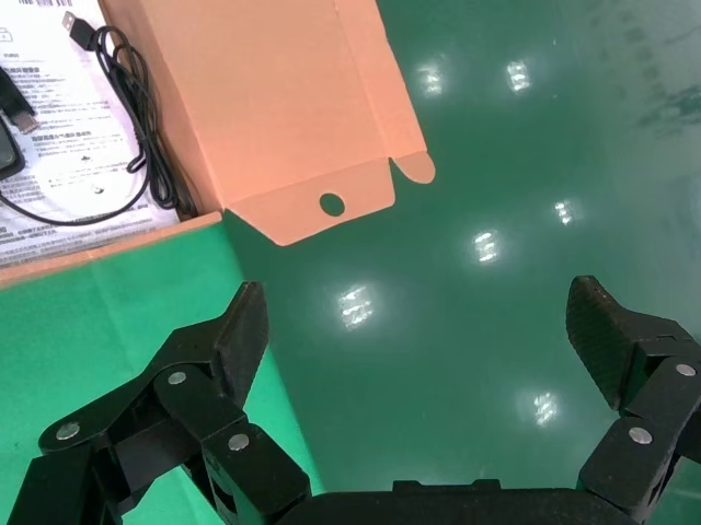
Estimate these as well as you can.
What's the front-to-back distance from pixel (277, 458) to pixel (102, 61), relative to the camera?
approx. 11.7 inches
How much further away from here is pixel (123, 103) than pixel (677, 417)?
approx. 11.6 inches
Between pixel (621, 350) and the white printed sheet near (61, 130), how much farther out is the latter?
approx. 9.9 inches
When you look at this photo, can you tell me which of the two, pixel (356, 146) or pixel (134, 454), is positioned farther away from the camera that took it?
pixel (356, 146)
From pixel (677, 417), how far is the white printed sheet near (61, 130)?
approx. 16.1 inches
